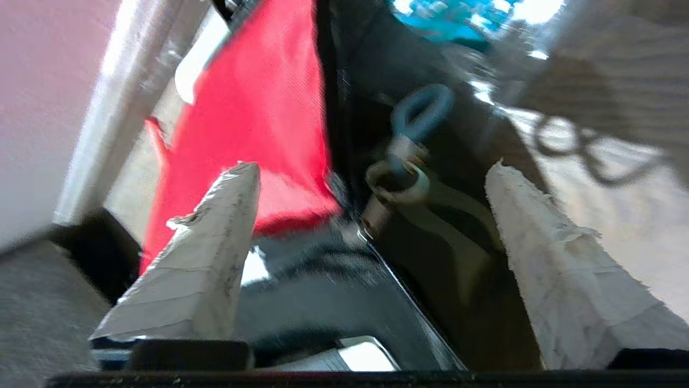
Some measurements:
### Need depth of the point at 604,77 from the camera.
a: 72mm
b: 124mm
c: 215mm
c: 215mm

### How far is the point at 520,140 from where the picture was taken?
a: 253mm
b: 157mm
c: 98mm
a: 253mm

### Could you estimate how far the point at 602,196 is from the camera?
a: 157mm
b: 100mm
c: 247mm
c: 247mm

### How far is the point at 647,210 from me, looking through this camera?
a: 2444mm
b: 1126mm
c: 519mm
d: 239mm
d: 239mm

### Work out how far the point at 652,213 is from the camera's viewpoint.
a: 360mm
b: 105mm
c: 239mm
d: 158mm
c: 239mm

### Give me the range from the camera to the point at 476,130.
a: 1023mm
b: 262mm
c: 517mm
b: 262mm

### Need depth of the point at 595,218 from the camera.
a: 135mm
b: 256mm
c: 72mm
b: 256mm

